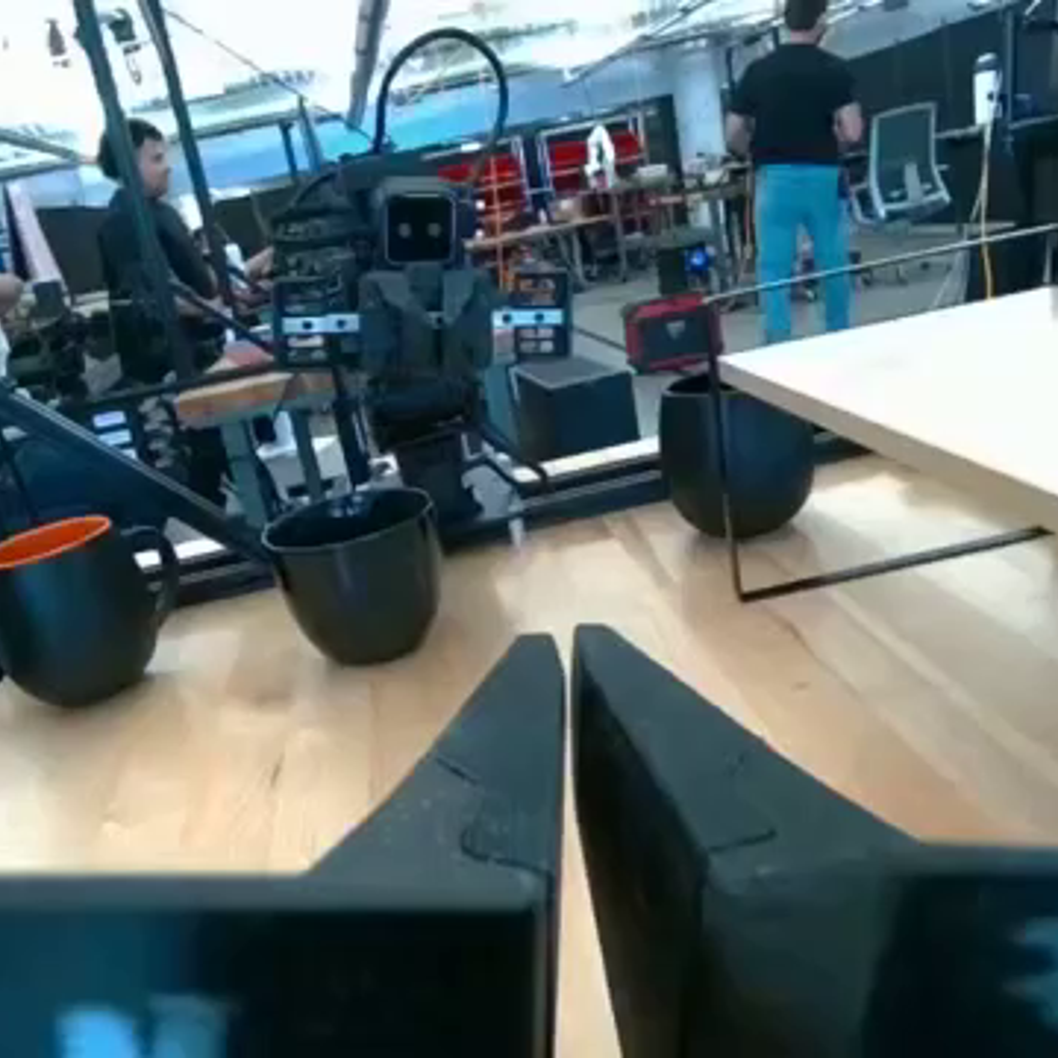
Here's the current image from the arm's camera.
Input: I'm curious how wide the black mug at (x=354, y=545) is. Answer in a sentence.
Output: The real width of the black mug at (x=354, y=545) is roughly 9.7cm.
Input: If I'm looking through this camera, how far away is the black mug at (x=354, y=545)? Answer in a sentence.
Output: The z-distance from the camera to the black mug at (x=354, y=545) is 55.4cm.
